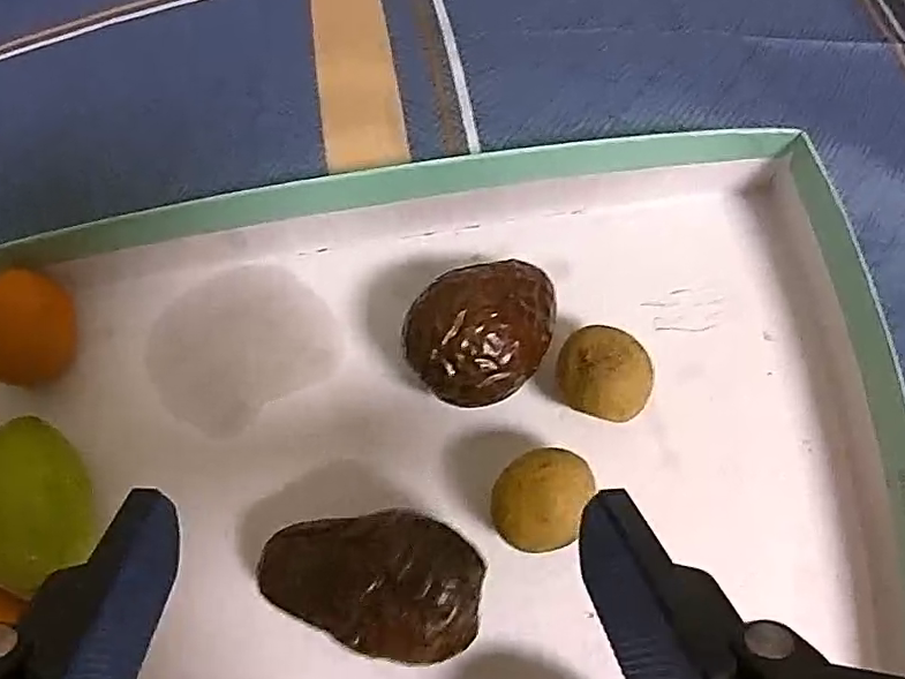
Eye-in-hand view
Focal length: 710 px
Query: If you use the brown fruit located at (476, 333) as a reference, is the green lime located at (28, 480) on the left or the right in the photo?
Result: Left
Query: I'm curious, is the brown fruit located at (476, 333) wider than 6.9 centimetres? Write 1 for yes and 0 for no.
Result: 0
